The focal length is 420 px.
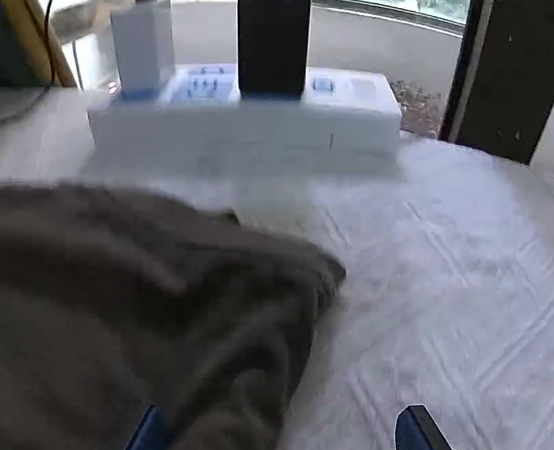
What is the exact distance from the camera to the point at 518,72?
0.25 m

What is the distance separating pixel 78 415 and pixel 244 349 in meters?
0.06

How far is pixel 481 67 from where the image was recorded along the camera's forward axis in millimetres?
262

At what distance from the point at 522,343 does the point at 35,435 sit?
18.0cm

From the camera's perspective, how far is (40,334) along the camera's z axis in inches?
4.99

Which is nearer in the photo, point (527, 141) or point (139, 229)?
point (139, 229)

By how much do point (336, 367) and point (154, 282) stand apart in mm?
70

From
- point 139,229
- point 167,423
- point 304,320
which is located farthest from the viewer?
point 139,229

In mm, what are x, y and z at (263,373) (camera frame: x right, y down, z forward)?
(-4, 44, 118)

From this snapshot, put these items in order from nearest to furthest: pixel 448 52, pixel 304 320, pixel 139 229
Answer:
pixel 304 320 < pixel 139 229 < pixel 448 52

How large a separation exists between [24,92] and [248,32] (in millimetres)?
247

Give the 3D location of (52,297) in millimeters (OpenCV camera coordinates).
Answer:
(-83, 24, 138)

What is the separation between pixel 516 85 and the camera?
256 millimetres

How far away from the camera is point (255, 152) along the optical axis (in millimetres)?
241

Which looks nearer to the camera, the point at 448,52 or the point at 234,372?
the point at 234,372

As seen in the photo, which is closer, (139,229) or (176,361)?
(176,361)

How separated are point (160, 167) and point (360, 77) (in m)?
0.15

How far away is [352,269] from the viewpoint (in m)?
0.17

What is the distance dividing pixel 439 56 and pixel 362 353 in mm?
1704

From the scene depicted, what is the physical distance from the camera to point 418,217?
20.1 cm

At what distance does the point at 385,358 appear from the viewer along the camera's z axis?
14.1 centimetres

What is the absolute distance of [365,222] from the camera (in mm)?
196

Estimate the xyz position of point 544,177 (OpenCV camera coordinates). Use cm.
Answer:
(17.8, -4.0, 24.1)
